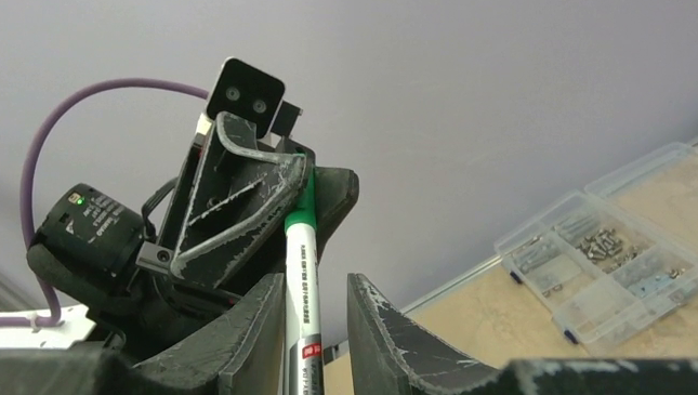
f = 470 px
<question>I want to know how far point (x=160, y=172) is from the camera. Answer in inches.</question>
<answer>roughly 24.6in</answer>
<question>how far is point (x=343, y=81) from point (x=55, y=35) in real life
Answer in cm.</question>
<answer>roughly 35.1cm</answer>
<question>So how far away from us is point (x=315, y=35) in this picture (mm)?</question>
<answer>roughly 568mm</answer>
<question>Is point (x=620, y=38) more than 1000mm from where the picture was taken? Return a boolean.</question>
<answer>false</answer>
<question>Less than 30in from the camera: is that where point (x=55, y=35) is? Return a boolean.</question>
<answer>true</answer>
